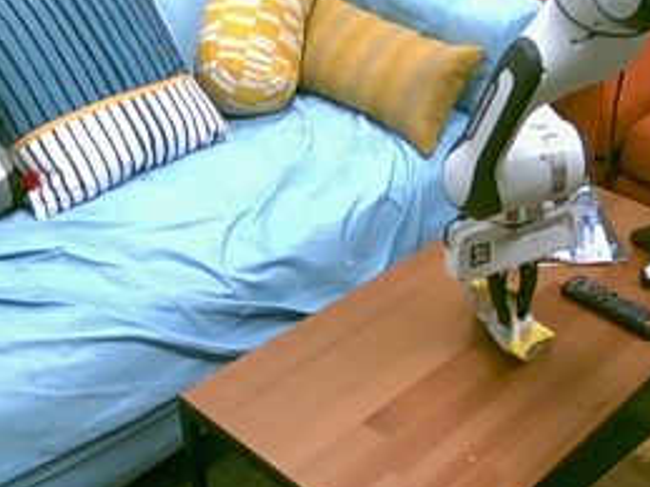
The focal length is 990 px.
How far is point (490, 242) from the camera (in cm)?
131.7
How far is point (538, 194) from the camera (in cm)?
117.0
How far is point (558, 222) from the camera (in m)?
1.358
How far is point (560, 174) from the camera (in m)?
1.170
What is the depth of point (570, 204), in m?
1.342
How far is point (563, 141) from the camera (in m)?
1.172
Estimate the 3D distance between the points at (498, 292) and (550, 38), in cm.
44.0
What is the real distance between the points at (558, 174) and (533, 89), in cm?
16.8
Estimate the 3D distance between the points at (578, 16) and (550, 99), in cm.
9.5
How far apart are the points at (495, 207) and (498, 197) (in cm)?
1.3
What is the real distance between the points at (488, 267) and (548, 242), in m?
0.098
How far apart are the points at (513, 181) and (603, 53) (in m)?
0.202
